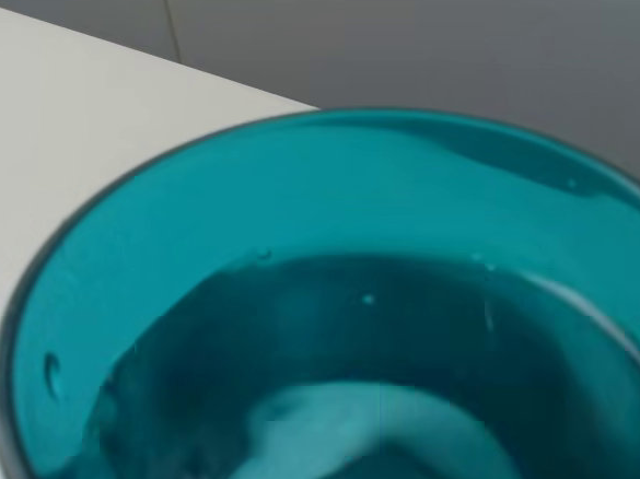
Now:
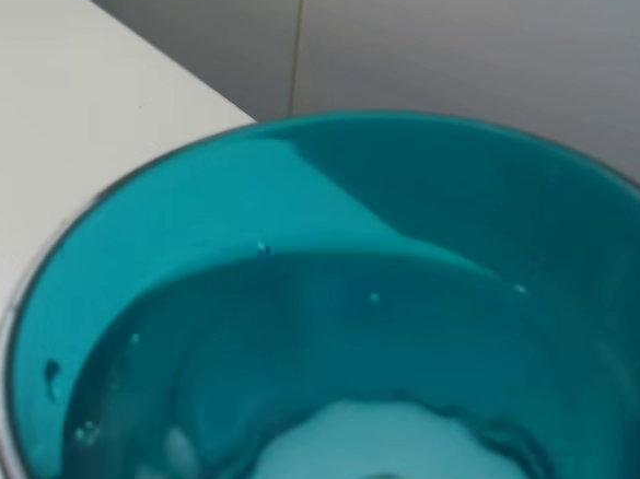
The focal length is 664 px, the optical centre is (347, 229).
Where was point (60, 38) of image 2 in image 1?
out of view
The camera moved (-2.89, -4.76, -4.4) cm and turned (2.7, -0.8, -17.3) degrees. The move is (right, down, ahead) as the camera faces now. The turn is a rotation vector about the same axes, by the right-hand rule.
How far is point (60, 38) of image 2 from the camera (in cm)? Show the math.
Match in image 1: out of view, so can't triangulate
Depth by eye ≈ 39.7 cm
